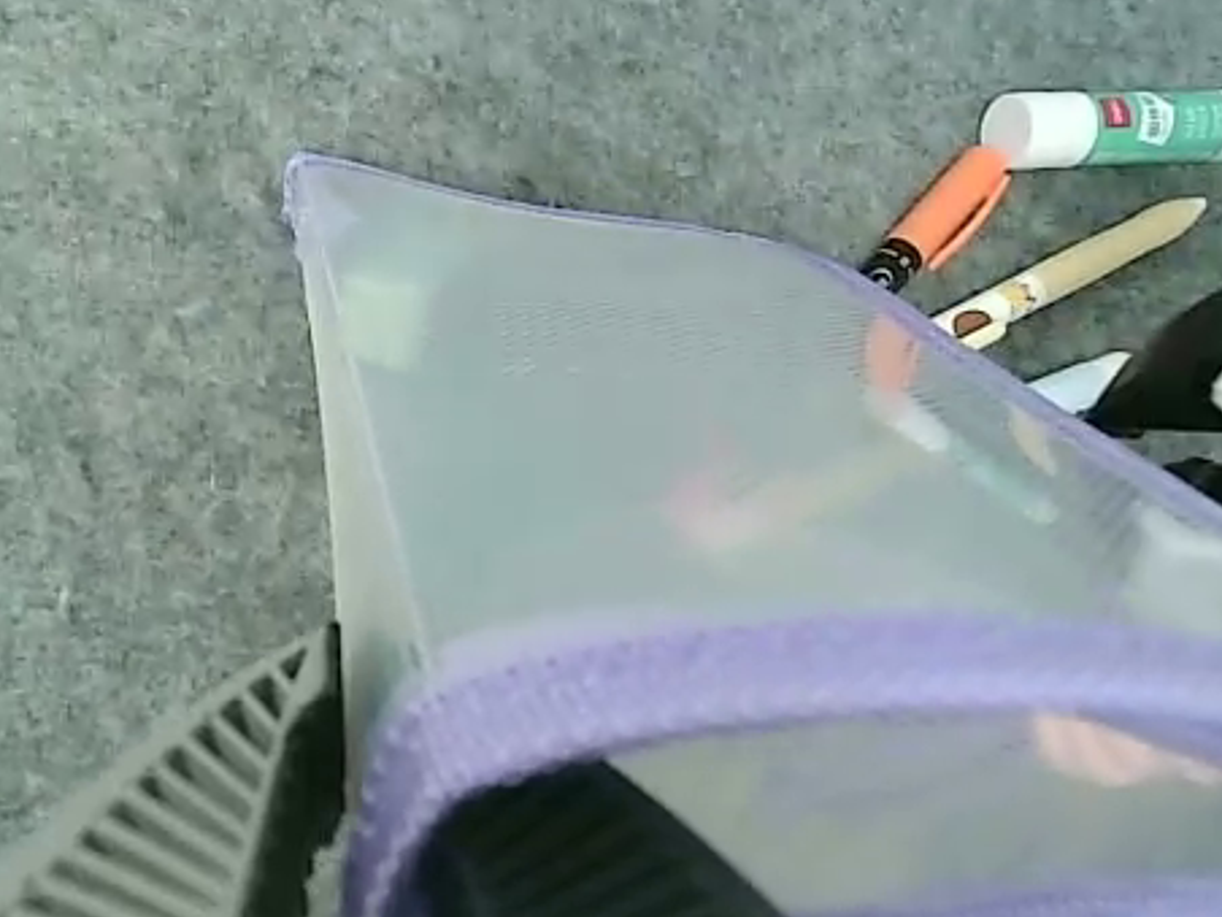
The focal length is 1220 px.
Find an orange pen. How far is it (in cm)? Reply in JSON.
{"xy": [950, 212], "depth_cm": 31.8}
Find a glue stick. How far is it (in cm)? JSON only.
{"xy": [1047, 131], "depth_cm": 32.1}
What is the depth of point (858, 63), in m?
0.33
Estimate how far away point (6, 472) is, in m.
0.26
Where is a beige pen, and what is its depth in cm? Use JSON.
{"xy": [980, 320], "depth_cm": 31.6}
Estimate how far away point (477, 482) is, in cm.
14.7
